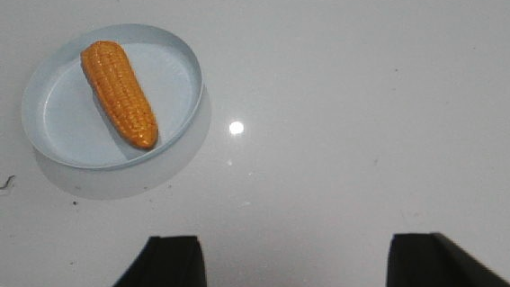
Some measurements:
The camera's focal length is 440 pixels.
Q1. Does the corn fit in 2 cm of space side to side?
[A] Yes [B] No
A1. B

Q2. The corn at (109, 71) is how far from the plate at (68, 128)?
[A] 7.5 cm [B] 1.9 cm [C] 4.8 cm [D] 3.0 cm
A2. A

